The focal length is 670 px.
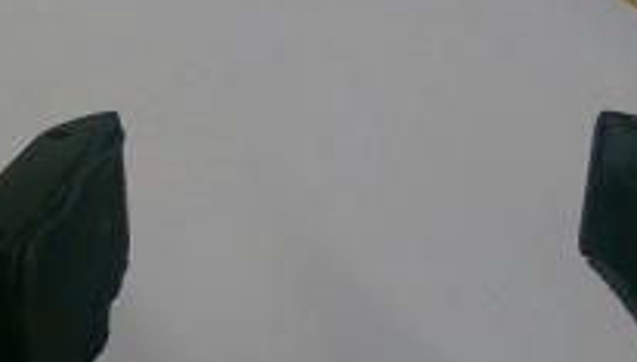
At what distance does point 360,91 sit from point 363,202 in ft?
0.197

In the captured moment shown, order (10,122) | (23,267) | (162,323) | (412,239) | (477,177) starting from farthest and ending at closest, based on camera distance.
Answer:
(477,177) > (412,239) > (10,122) > (162,323) > (23,267)

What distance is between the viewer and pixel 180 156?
0.213 metres

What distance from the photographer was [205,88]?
0.783ft

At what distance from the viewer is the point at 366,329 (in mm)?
192

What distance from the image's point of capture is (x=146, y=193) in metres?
0.198

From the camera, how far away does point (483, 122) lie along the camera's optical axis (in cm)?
28.0

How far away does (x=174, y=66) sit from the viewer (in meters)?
0.241

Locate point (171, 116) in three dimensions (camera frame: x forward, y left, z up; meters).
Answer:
(0.224, 0.049, 0.022)

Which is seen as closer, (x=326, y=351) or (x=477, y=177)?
(x=326, y=351)

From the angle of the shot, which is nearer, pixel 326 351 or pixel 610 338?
pixel 326 351

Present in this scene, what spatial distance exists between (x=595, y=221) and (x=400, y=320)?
0.105m

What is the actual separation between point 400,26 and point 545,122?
0.257ft

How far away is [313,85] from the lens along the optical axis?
26.0 centimetres

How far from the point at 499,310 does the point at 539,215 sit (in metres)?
0.053

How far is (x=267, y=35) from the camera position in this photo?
0.897 ft

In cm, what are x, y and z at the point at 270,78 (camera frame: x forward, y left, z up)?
(25.5, 1.8, 3.9)

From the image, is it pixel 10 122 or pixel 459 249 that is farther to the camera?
pixel 459 249

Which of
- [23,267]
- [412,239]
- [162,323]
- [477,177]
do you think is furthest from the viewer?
[477,177]

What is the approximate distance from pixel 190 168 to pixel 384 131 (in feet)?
0.263

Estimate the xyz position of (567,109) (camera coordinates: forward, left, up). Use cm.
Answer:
(30.8, -11.3, 3.3)

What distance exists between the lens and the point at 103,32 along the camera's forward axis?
242 millimetres

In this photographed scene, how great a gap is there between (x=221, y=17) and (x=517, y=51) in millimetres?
152
